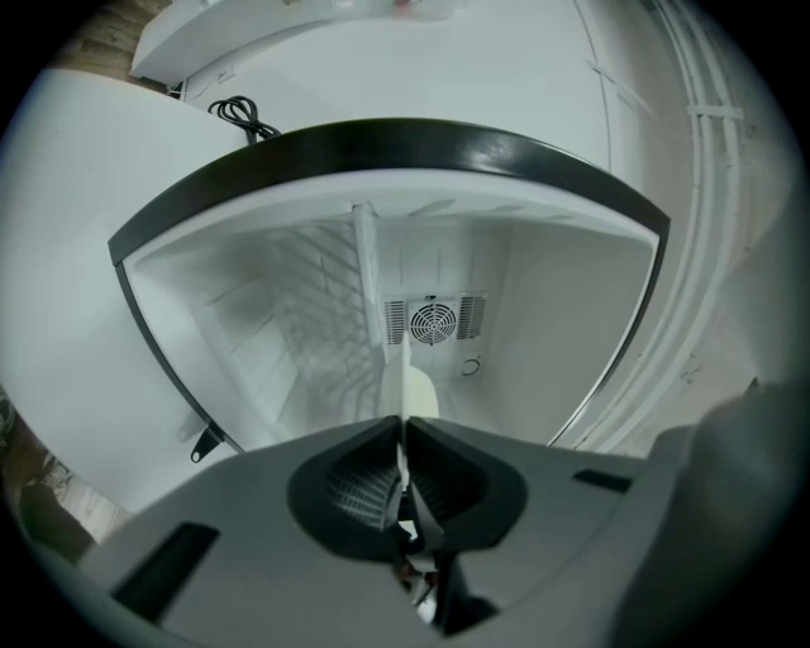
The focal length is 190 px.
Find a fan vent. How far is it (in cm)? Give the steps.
Pixel: (433, 319)
Endpoints: (417, 338), (449, 307)
Size in pixels = sqrt((449 - 417)**2 + (338 - 307)**2) = 45 px
Real size ~ 7.8 cm
Distance from the camera = focal length * real size / size in pixels = 190 * 7.8 / 45 = 32.9 cm
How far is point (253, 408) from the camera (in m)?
0.186
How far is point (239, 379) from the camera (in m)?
0.171
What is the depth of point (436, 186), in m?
0.064
